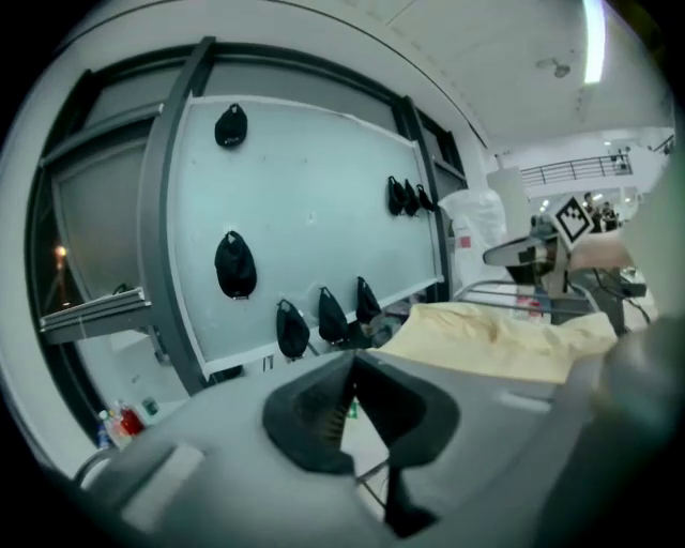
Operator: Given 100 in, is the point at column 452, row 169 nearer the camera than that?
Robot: yep
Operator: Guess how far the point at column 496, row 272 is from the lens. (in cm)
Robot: about 57.4 cm
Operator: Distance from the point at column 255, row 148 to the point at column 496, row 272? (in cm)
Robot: about 120.9 cm
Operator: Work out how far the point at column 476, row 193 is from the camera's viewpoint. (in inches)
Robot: about 22.7 in
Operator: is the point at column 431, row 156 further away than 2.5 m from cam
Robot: nope
